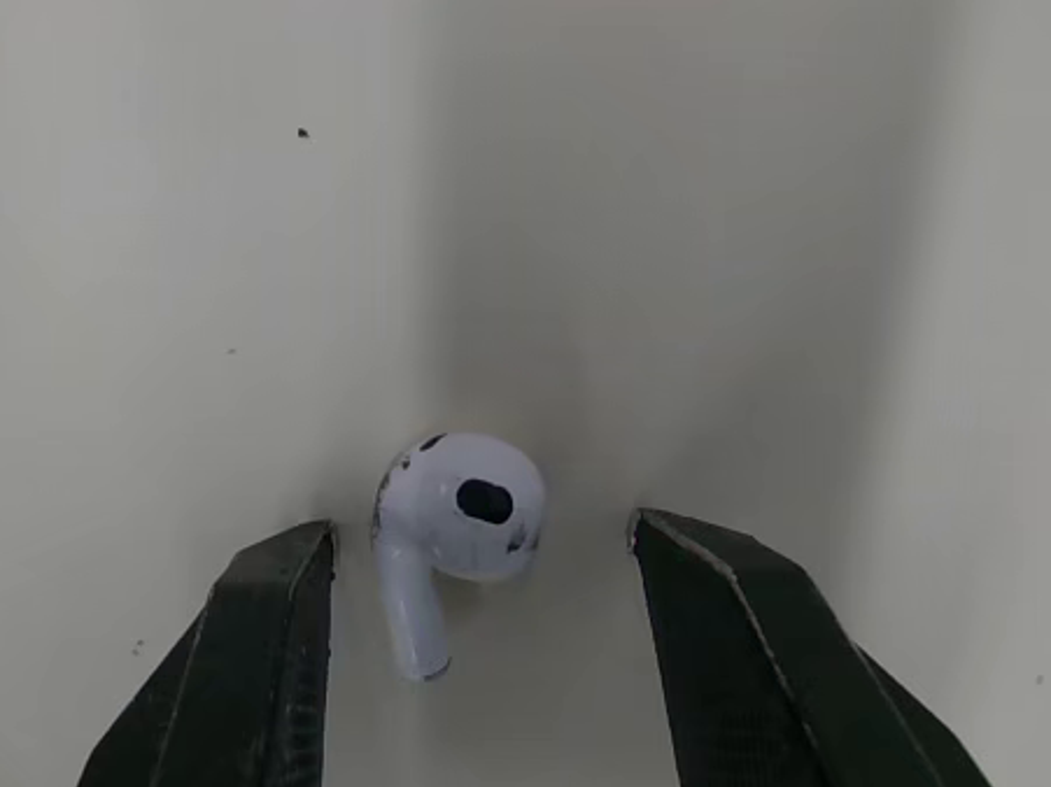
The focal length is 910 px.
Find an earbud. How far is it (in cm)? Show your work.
Pixel: (467, 504)
Edge pixels: (387, 606), (512, 447)
Apparent size = sqrt((512 - 387)**2 + (606 - 447)**2) = 202 px
Actual size ~ 2.2 cm
Depth = focal length * actual size / apparent size = 910 * 2.2 / 202 = 9.9 cm
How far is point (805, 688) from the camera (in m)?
0.07
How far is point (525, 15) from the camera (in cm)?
8.3
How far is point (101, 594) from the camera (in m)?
0.10
